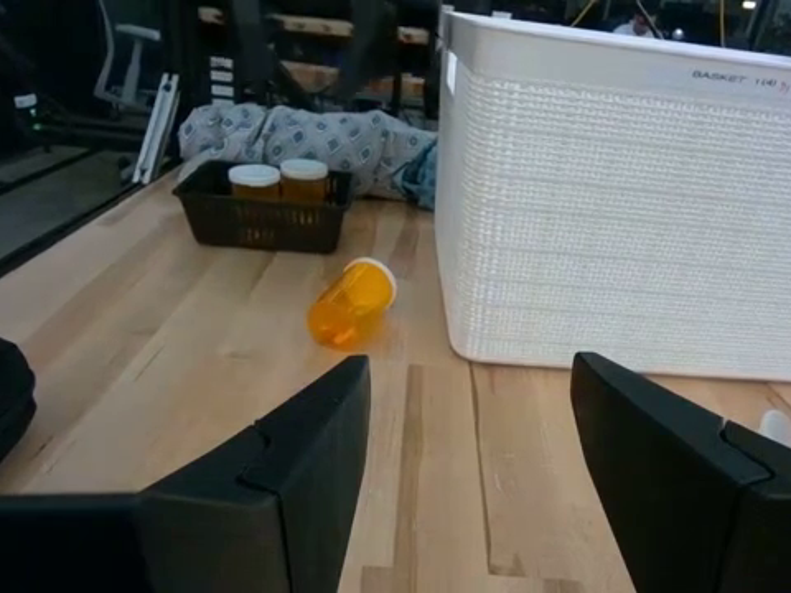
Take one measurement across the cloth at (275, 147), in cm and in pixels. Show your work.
True size ≈ 26.8 cm
Edges: (179, 142), (418, 155)
Size in pixels = √((418 − 179)² + (155 − 142)²) = 239 px
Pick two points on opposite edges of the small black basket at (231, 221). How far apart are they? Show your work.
True size ≈ 14.5 cm
Edges: (179, 200), (343, 214)
Size in pixels = √((343 − 179)² + (214 − 200)²) = 165 px
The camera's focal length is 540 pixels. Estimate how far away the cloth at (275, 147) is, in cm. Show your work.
Distance = focal length × true size / size in pixels = 540 × 26.8 / 239 = 60.6 cm
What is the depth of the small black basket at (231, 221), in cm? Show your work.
Distance = focal length × true size / size in pixels = 540 × 14.5 / 165 = 47.5 cm
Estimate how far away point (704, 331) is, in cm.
37.4
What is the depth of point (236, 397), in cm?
32.9
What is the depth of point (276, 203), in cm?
47.3
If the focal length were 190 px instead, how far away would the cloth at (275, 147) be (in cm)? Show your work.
Distance = focal length × true size / size in pixels = 190 × 26.8 / 239 = 21.3 cm
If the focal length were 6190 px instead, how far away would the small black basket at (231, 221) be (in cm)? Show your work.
Distance = focal length × true size / size in pixels = 6190 × 14.5 / 165 = 544.0 cm
